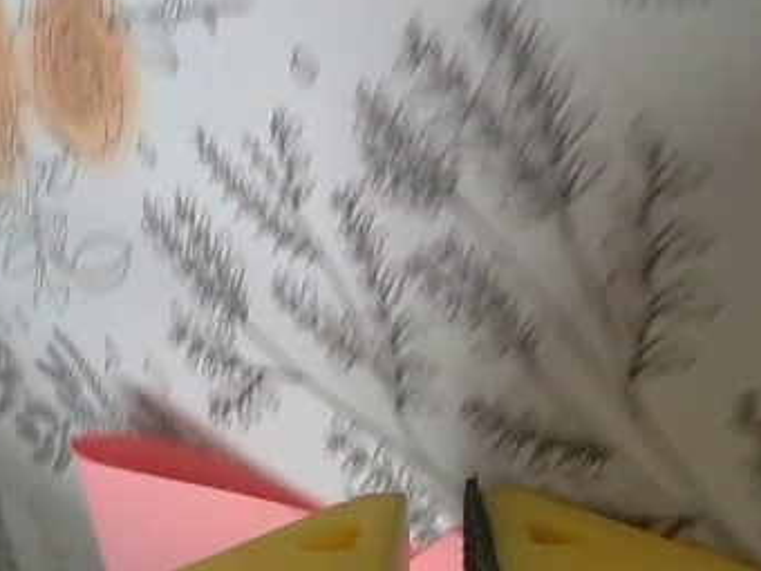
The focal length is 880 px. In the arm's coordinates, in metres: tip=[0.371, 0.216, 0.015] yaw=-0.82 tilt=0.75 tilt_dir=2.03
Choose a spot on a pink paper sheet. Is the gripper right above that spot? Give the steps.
Pink paper sheet: pixel (171, 504)
Going straight down, the gripper lands at: (469, 512)
Gap right in the picture ≈ -0.057 m
Gap up in the picture ≈ -0.021 m
Picture right, in the arm's axes = (cos(yaw), sin(yaw)) = (cos(-0.82), sin(-0.82)) = (0.682, -0.731)
Picture up, in the arm's axes = (-sin(yaw), cos(yaw)) = (0.731, 0.682)
Move = gap right × picture right + gap up × picture up = -0.057 × (0.682, -0.731) + (-0.021) × (0.731, 0.682) = (-0.054, 0.027) m
Target = tip + move = (0.371, 0.216) + (-0.054, 0.027) = (0.317, 0.243) m
Length of the move = √((-0.054)² + 0.027²) = 0.060 m
Lined up (within 0.02 m)? 0.060 ≥ 0.02, so no
